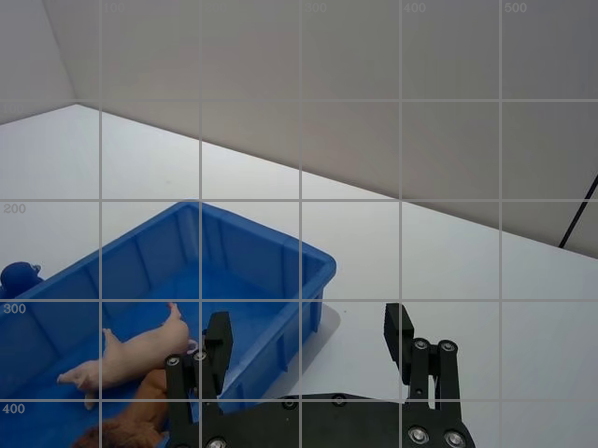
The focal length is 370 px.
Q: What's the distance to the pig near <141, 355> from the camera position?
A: About 0.271 m from the camera.
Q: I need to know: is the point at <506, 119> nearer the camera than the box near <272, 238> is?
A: no
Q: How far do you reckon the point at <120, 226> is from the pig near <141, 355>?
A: approx 0.233 m
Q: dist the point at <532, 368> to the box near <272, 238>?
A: I get 0.238 m.
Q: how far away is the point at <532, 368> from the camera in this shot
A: The point at <532, 368> sits about 0.296 m away.
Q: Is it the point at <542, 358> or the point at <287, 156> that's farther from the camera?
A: My answer is the point at <287, 156>.
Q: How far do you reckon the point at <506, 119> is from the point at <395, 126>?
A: My estimate is 0.125 m.
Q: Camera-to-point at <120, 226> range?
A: That's 0.456 m.
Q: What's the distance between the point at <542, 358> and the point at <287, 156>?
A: About 0.419 m apart.
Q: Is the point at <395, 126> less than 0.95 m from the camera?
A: yes
